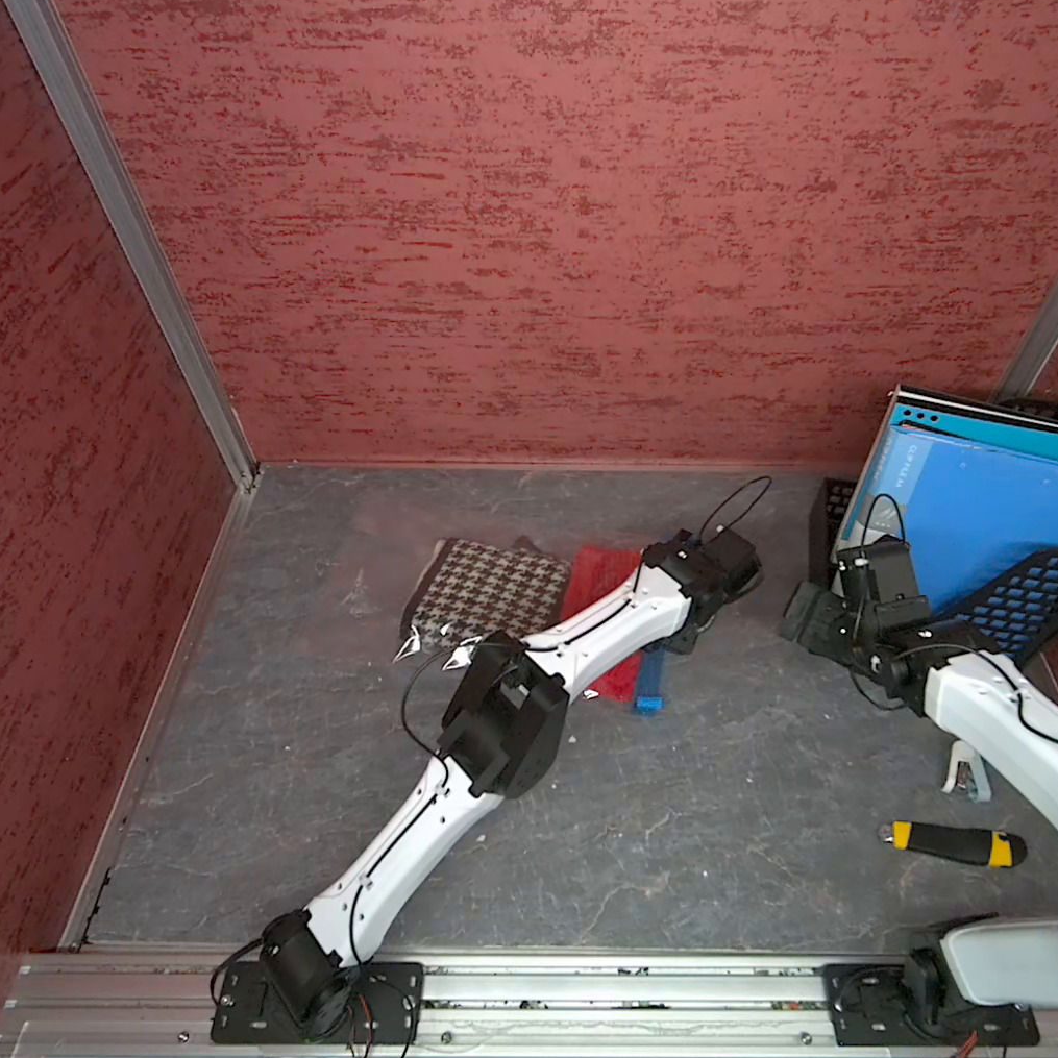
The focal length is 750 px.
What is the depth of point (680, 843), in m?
0.86
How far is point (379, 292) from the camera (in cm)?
101.0
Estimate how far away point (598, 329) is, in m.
1.05
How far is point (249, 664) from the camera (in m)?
1.00
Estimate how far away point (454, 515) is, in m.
1.17
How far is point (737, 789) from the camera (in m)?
0.90
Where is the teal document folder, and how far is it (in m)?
(911, 412), 0.876 m
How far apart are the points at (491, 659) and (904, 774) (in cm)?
57.7
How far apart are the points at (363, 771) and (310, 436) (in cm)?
57.2
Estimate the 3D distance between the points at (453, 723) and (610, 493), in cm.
60.7
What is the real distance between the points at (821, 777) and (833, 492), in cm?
42.1
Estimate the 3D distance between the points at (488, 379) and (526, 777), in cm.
65.1
